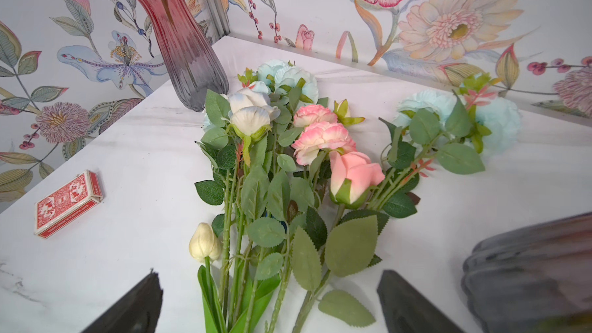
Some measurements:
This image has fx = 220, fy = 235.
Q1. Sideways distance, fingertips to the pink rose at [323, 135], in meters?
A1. right 0.061m

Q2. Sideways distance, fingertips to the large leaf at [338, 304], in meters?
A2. right 0.067m

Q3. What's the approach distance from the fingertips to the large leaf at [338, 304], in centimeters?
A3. approximately 7.2cm

